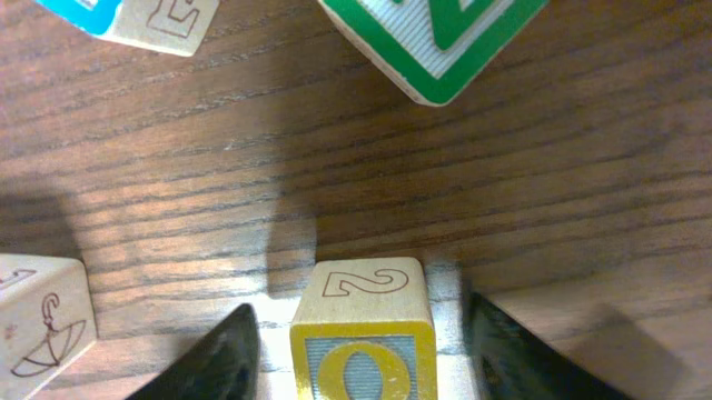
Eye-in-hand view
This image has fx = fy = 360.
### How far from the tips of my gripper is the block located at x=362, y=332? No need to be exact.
1 inch

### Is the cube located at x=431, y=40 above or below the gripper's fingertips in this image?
above

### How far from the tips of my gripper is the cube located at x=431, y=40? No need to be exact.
3 inches

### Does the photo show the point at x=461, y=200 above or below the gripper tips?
above

